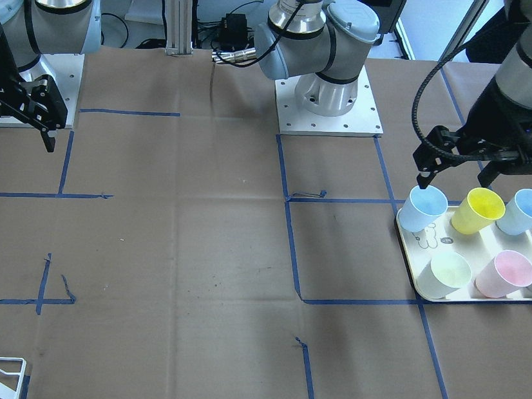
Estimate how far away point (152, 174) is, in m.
0.999
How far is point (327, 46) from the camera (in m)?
0.931
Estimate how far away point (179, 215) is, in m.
0.948
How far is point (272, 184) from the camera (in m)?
1.004
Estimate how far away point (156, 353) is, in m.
0.801
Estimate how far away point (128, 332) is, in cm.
82.0
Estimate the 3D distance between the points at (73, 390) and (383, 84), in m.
1.041
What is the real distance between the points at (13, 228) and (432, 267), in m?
0.827
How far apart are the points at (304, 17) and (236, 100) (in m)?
0.287
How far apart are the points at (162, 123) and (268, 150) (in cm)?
26.2
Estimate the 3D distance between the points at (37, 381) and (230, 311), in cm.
35.9
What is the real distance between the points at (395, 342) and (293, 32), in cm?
62.5
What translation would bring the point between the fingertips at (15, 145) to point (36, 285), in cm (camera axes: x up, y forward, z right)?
-21.2, 27.9, -8.1
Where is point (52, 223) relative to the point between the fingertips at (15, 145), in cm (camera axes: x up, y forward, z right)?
-9.2, 34.8, -7.5
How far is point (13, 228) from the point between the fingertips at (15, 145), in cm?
38.0
